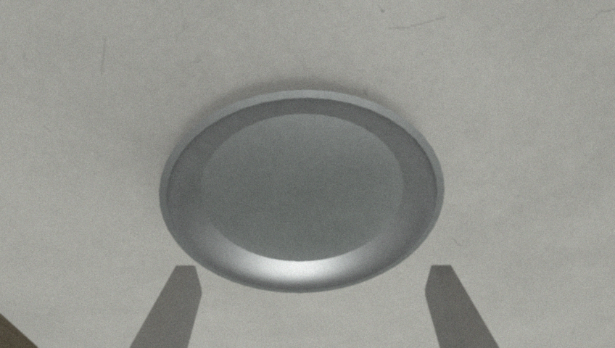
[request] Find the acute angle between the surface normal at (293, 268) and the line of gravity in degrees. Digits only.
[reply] 31
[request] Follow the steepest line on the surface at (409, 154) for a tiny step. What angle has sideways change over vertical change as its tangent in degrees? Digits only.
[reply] 56
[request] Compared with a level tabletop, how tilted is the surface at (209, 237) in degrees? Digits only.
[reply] 32
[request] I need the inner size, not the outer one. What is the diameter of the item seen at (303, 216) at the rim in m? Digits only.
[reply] 0.13
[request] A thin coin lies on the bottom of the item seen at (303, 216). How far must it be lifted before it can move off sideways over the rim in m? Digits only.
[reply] 0.01
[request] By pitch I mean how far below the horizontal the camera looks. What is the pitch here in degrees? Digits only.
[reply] 50
